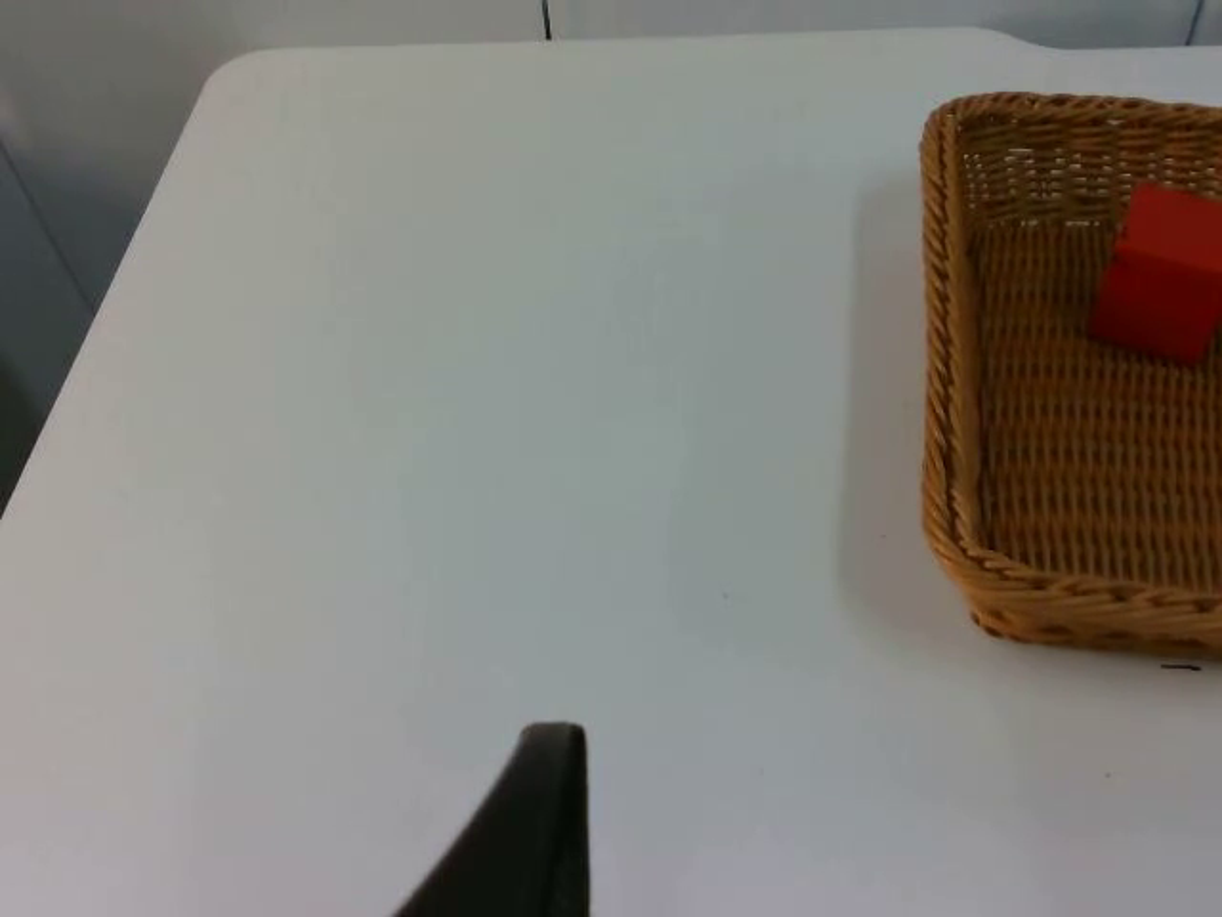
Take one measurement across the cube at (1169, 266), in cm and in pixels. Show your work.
Physical span: about 6.9 cm
Edges: (1146, 355), (1189, 194)
Span in pixels = sqrt((1189 - 1146)^2 + (355 - 194)^2) = 167 px
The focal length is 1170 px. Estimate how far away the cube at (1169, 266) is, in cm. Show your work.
Distance = focal length * physical span / span in pixels = 1170 * 6.9 / 167 = 48.3 cm
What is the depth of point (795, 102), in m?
0.684
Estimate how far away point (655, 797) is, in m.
0.415
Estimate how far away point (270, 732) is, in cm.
44.0
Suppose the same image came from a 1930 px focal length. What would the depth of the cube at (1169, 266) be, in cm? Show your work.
Distance = focal length * physical span / span in pixels = 1930 * 6.9 / 167 = 79.7 cm
